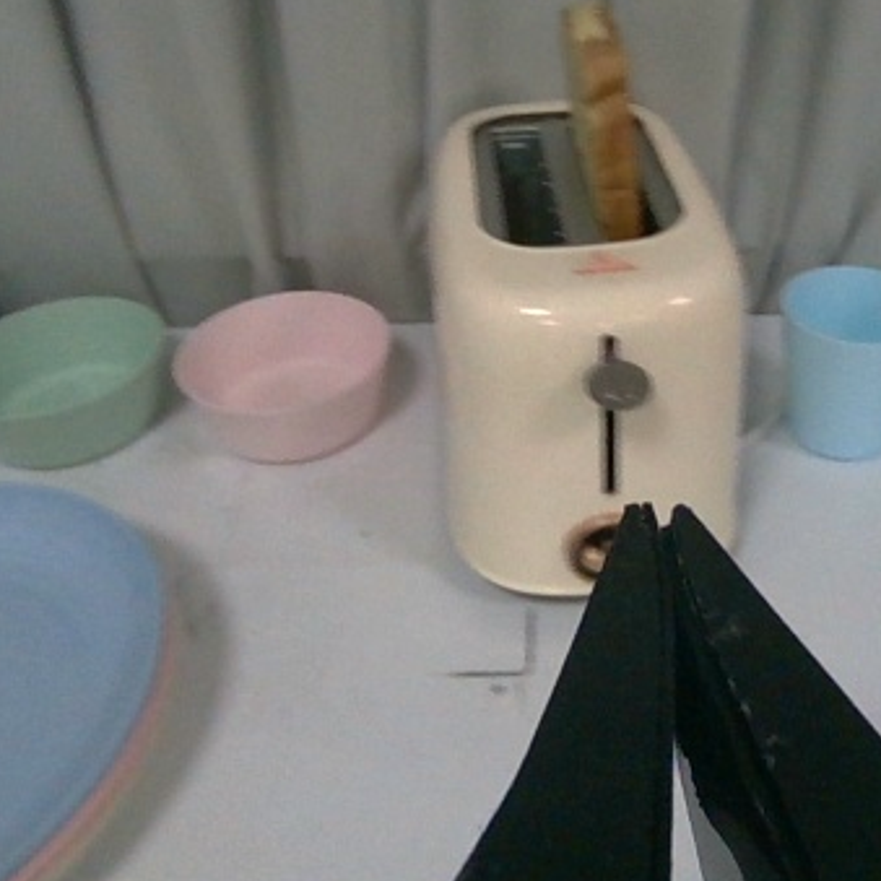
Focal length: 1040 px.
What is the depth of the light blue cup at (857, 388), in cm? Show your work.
True size ≈ 10.3 cm
Opposite edges: (857, 268), (857, 458)
Size in pixels = 458 − 268 = 190 px
Depth = focal length × true size ÷ size in pixels = 1040 × 10.3 ÷ 190 = 56.4 cm
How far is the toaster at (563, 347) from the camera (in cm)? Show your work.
True size ≈ 12.4 cm
Opposite edges: (439, 356), (743, 336)
Size in pixels = √((743 − 439)² + (356 − 336)²) = 305 px
Depth = focal length × true size ÷ size in pixels = 1040 × 12.4 ÷ 305 = 42.3 cm
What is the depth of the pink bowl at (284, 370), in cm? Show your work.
True size ≈ 11.5 cm
Opposite edges: (175, 376), (383, 376)
Size in pixels = 383 − 175 = 208 px
Depth = focal length × true size ÷ size in pixels = 1040 × 11.5 ÷ 208 = 57.5 cm
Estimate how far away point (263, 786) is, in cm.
39.9
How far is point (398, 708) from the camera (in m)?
0.427
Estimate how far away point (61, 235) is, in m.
0.626
